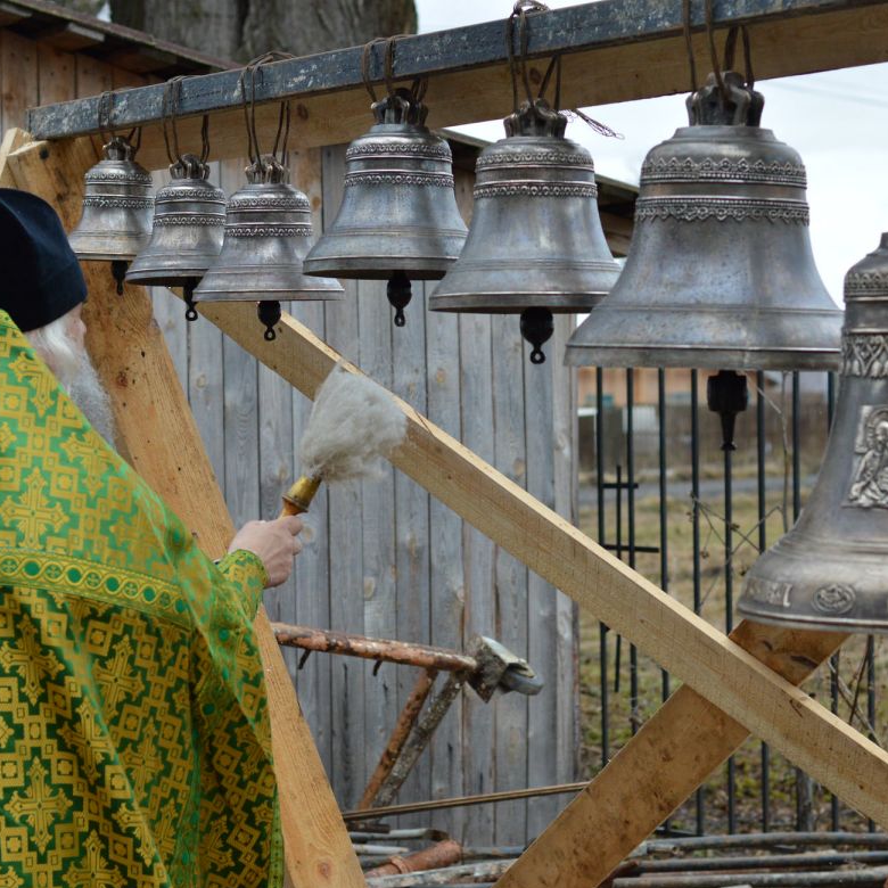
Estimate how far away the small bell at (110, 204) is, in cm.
423.4
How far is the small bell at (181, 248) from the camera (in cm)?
409.0
